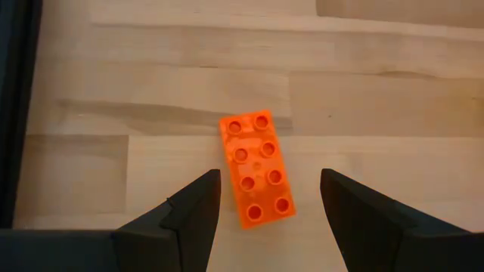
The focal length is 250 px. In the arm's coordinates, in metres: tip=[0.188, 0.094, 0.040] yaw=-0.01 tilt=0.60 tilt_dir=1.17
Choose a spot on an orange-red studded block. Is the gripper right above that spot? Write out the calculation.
Orange-red studded block: at (257, 168)
Spot straight below the gripper: (247, 182)
Offset right in the image ≈ 0.006 m
Offset up in the image ≈ 0.008 m
Image right, in the arm's axes = (cos(yaw), sin(yaw)) = (cos(-0.01), sin(-0.01)) = (1.000, -0.010)
Image up, in the arm's axes = (-sin(yaw), cos(yaw)) = (0.010, 1.000)
Move = offset right · image right + offset up · image up = 0.006 · (1.000, -0.010) + 0.008 · (0.010, 1.000) = (0.006, 0.008) m
Goal = tip + move = (0.188, 0.094) + (0.006, 0.008) = (0.194, 0.102) m
Length of the move = √(0.006² + 0.008²) = 0.010 m
Lined up (within 0.02 m)? 0.010 < 0.02, so yes
